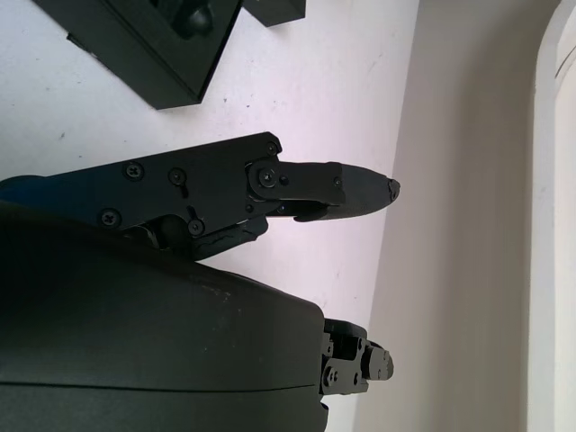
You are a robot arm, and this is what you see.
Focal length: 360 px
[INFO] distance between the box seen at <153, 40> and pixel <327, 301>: 33.7 cm
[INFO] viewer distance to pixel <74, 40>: 16.4 cm
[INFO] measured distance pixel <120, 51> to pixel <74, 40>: 2.2 cm
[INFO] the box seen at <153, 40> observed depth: 15.5 cm
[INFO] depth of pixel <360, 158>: 49.0 cm
